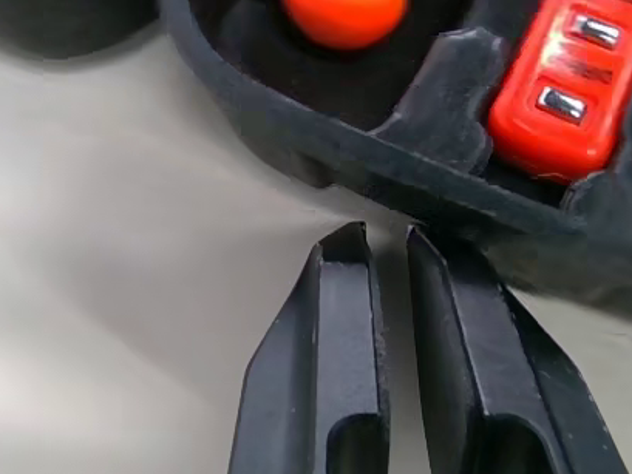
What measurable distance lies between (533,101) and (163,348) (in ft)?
0.227

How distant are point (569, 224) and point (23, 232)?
8.7 centimetres

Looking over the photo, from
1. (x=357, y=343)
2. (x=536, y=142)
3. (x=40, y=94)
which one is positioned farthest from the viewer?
(x=40, y=94)

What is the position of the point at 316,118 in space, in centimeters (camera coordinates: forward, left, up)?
(7.8, 0.0, 1.5)

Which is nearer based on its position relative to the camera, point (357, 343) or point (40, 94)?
point (357, 343)

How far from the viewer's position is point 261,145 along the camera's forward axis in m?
0.098

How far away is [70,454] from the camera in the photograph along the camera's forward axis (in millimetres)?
95

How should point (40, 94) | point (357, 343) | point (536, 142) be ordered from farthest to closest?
1. point (40, 94)
2. point (536, 142)
3. point (357, 343)

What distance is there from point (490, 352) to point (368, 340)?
0.043 ft

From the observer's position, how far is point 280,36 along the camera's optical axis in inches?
4.22

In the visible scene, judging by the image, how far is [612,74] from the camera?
0.288ft

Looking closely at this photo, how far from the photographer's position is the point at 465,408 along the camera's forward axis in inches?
2.42

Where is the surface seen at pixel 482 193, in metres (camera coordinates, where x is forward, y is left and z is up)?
(0.073, -0.020, 0.005)

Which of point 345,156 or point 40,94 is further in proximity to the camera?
point 40,94

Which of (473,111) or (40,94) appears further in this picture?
(40,94)

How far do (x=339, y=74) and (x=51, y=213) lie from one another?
0.056 metres

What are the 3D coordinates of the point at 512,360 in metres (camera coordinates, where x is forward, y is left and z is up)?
(0.065, -0.021, -0.013)

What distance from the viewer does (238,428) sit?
0.061m

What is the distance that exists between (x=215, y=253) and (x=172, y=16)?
0.039 meters

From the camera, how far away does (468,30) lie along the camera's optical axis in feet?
0.314

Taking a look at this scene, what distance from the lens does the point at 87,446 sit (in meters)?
0.095

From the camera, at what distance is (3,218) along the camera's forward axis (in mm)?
106
